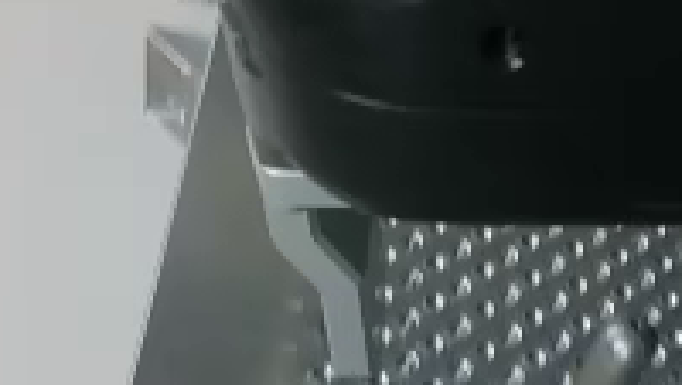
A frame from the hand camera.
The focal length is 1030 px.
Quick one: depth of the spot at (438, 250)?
41.6 centimetres or so.
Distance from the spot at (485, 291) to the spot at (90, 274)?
14.7 centimetres or so.
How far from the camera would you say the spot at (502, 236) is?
Estimated at 42.7 centimetres.
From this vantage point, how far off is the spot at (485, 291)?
The depth is 40.5 centimetres.
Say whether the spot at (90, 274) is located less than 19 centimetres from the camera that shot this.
nope
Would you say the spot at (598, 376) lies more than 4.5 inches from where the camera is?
yep
